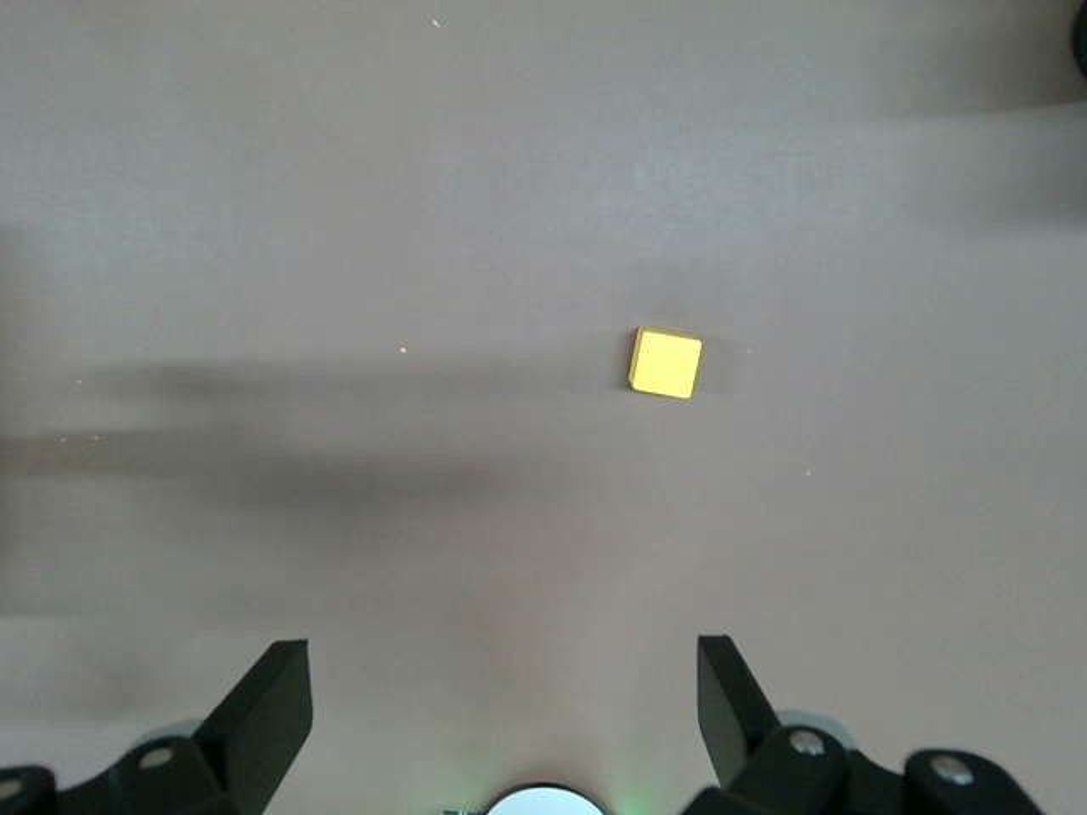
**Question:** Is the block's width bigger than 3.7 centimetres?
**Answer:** Yes.

